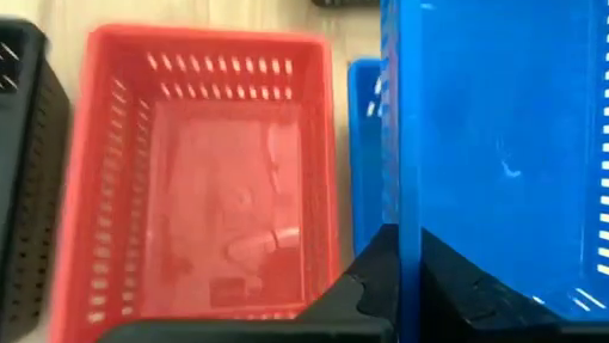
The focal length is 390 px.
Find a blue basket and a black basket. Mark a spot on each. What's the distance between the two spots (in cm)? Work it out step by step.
Blue basket: pixel (364, 68), depth ≈ 20.2 cm
Black basket: pixel (22, 97), depth ≈ 16.7 cm
Difference in the image plane ≈ 15.1 cm
Depth difference = 20.2 - 16.7 = 3.5 cm
Distance = √(difference in the image plane² + depth difference²) = √(15.1² + 3.5²) = 15.5 cm
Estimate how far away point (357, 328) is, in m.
0.035
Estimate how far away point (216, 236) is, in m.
0.215
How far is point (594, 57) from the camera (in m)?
0.170
